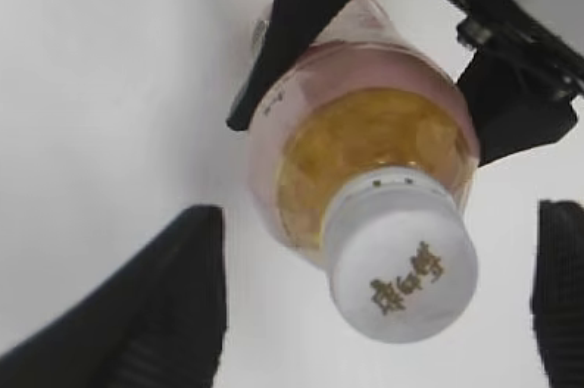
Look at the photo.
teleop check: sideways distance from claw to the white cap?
right 0.4cm

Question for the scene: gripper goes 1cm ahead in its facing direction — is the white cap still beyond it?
yes

